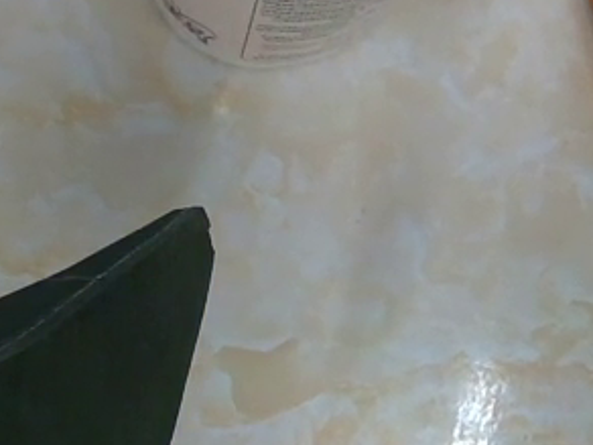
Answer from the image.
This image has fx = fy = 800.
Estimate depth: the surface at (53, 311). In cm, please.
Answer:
10.3 cm
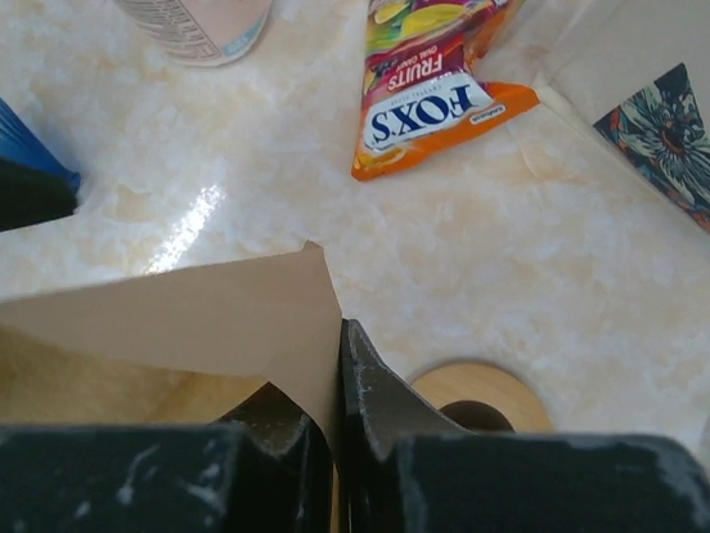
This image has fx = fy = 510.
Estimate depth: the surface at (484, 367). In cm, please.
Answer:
35.9 cm
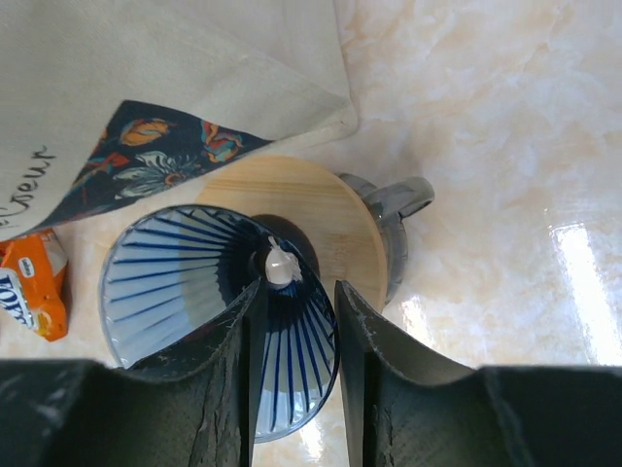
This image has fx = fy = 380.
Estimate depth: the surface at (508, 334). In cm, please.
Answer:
24.4 cm
